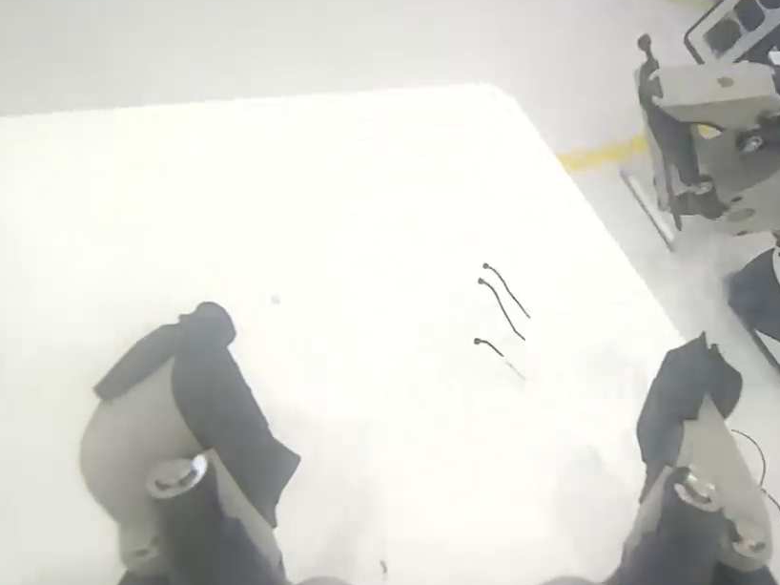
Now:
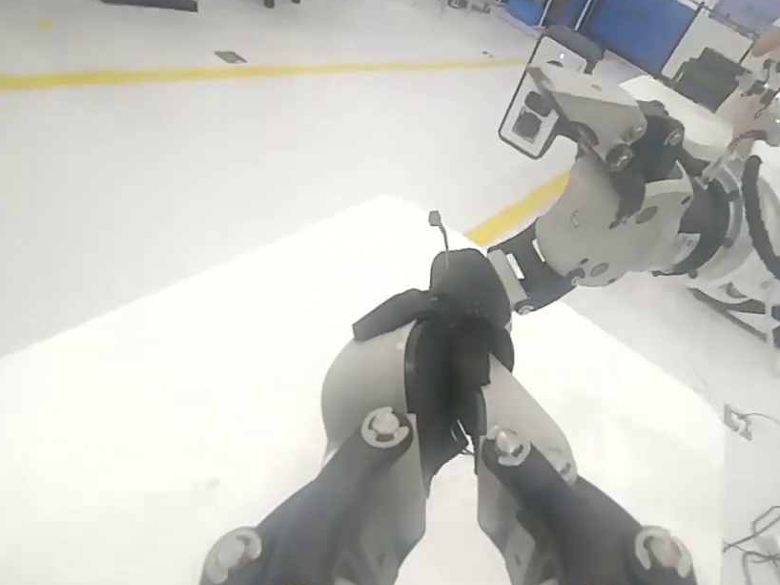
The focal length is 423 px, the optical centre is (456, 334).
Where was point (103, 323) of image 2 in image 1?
[195, 106]
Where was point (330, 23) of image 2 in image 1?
out of view
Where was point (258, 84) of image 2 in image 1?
out of view
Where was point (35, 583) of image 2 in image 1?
[103, 325]
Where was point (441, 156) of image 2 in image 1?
[536, 69]
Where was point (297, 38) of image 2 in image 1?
out of view
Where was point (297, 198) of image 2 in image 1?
[377, 62]
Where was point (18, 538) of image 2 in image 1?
[92, 280]
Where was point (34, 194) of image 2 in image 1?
out of view
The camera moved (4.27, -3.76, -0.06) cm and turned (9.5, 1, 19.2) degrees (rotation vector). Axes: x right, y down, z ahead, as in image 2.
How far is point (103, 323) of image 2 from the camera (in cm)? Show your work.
Same point in image 1: (195, 106)
Lens distortion: small
Without the rotation = (195, 106) rotated by (-9.5, -1, -19.2) degrees = (152, 279)
Disparity in x = 152 - 103 = 49 px
Pixels from centre = 152 - 456 = -304 px
Depth = (focal length * move right - pixels from centre * move ahead) / disparity = (423 * 4.27 - (-304) * (-0.06)) / 49 = (1806.21 - 18.24) / 49 = 1787.97 / 49 = 36.5 cm
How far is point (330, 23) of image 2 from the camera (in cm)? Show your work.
Same point in image 1: out of view, so can't triangulate
Estimated depth ~ 301.2 cm
